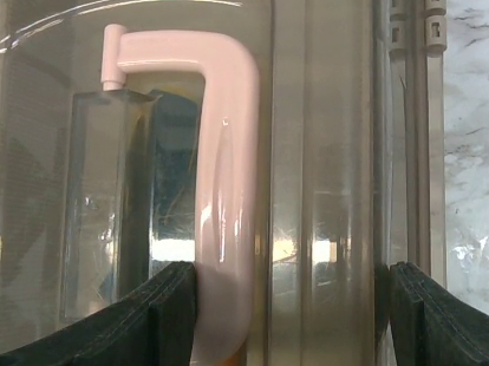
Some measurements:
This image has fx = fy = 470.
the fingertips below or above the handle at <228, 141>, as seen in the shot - below
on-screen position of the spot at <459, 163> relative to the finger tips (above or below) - above
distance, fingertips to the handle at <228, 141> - 4.7cm
